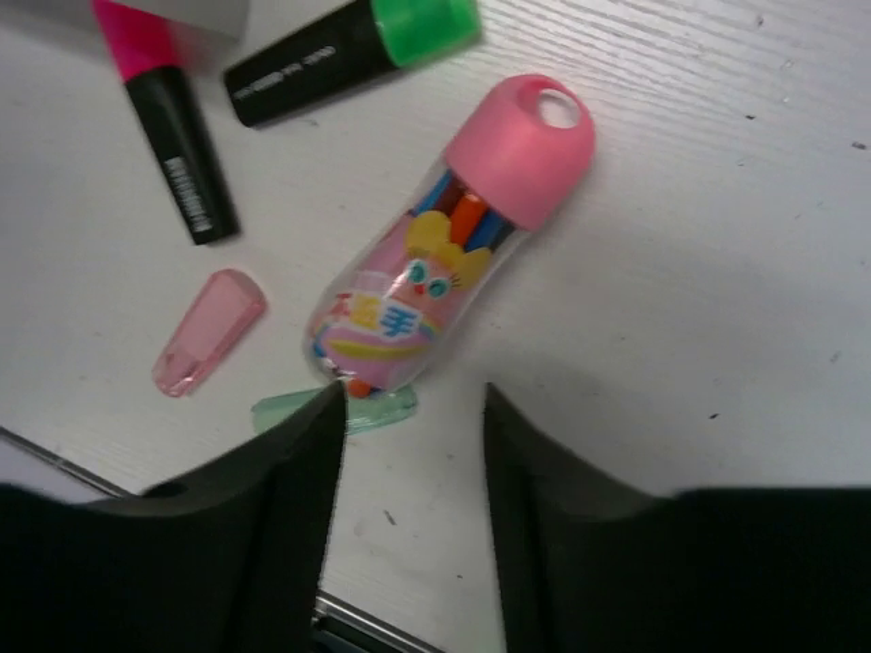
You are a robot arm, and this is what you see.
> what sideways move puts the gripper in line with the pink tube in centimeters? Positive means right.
0.6
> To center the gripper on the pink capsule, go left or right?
left
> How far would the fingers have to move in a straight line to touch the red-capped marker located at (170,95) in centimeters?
17.3
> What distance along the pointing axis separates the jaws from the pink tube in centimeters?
5.1
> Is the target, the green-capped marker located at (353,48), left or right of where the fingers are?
left
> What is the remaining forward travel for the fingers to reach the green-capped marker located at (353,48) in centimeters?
12.1
